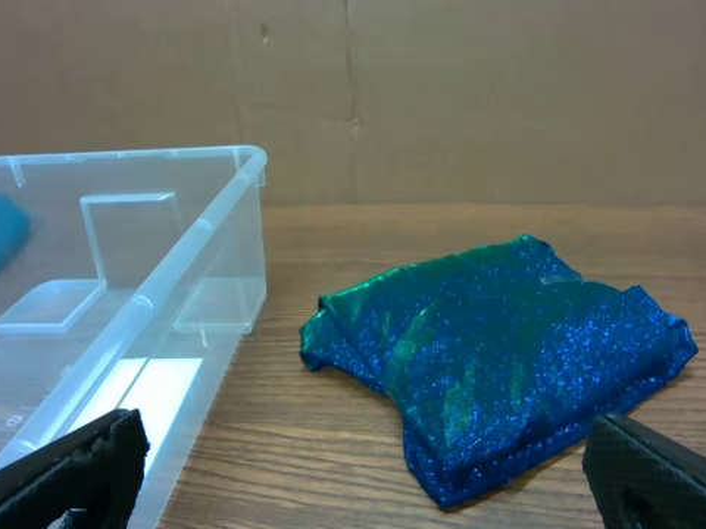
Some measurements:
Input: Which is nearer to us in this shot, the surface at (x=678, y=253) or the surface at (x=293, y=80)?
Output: The surface at (x=678, y=253) is closest.
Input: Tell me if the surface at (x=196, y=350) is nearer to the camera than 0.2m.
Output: no
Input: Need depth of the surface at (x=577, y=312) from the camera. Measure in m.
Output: I'd estimate 0.320m.
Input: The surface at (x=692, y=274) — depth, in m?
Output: 0.442m, roughly.
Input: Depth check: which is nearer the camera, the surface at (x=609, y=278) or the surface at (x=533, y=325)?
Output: Pretty sure it's the surface at (x=533, y=325).
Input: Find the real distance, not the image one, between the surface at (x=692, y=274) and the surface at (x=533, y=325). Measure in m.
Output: I'd say 0.239m.
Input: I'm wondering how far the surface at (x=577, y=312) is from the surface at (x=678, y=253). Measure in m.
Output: Just about 0.241m.
